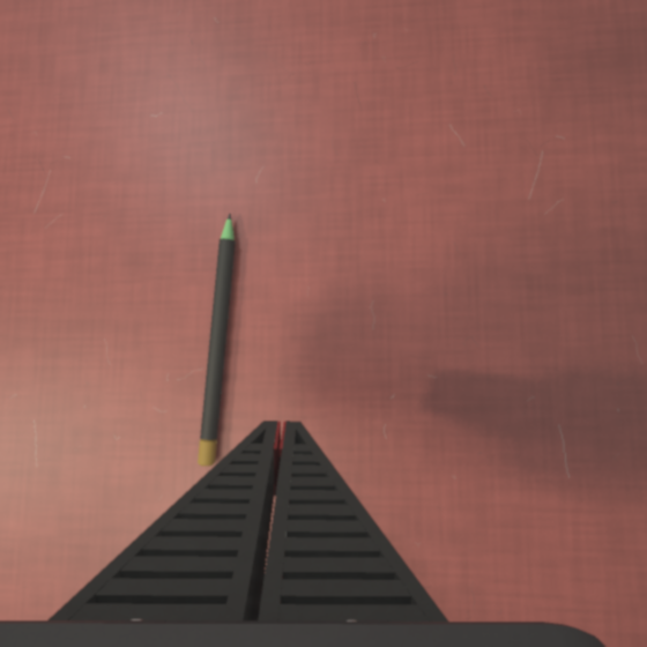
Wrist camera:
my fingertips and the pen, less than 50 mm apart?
nope
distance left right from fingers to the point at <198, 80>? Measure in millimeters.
left by 52
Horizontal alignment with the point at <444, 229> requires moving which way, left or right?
right
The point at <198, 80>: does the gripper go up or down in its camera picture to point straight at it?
up
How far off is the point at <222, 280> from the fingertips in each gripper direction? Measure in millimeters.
left by 35, up by 40, forward by 81
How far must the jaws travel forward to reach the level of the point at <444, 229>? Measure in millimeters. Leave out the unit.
89
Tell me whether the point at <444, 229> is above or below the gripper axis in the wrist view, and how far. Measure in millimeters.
up by 64
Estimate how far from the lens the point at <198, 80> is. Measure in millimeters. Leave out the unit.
230
